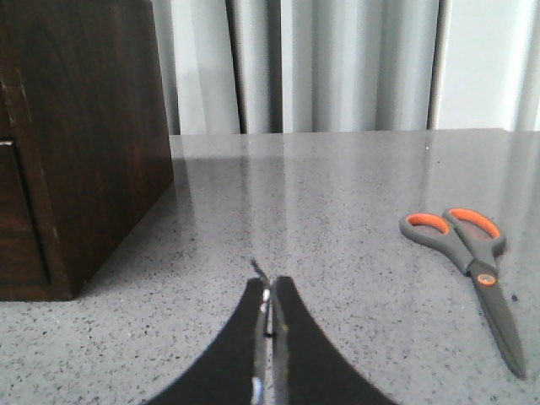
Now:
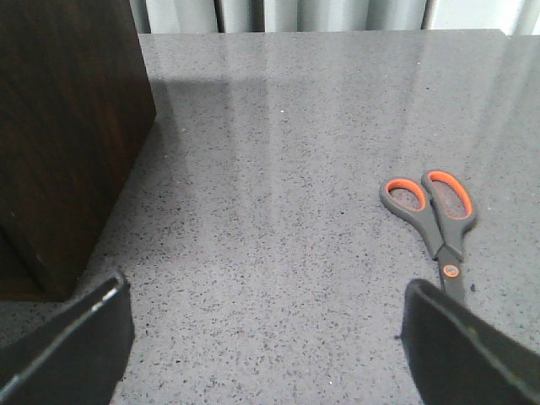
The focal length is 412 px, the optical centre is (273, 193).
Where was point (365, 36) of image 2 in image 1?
[375, 134]
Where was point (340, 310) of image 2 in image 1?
[365, 316]
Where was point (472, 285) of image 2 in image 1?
[514, 296]
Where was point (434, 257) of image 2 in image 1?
[465, 272]
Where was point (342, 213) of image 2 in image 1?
[361, 242]
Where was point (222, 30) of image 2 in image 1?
[244, 132]
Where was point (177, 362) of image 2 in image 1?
[177, 358]
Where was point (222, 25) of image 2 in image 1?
[244, 128]
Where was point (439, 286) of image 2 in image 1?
[476, 296]
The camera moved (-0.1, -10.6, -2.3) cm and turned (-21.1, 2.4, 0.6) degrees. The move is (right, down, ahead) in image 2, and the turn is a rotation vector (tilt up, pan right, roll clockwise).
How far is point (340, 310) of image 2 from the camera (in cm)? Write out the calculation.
In image 1: (365, 316)
Lens distortion: small
With the camera's turn undone = (365, 316) rotated by (21.1, -2.4, -0.6) degrees = (344, 160)
Shift in y = 160 - 310 = -150 px
Pixels from centre = 160 - 193 = -33 px
Depth = (focal length × move down - pixels from centre × move ahead) / shift = (412 × (-10.6) - (-33) × (-2.3)) / (-150) = (-4367.2 - 75.9) / (-150) = -4443.1 / (-150) = 29.6 cm
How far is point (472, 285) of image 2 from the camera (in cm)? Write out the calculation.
In image 1: (514, 296)
Lens distortion: small
With the camera's turn undone = (514, 296) rotated by (21.1, -2.4, -0.6) degrees = (487, 139)
Shift in y = 139 - 285 = -146 px
Pixels from centre = 139 - 193 = -54 px
Depth = (focal length × move down - pixels from centre × move ahead) / shift = (412 × (-10.6) - (-54) × (-2.3)) / (-146) = (-4367.2 - 124.2) / (-146) = -4491.4 / (-146) = 30.8 cm
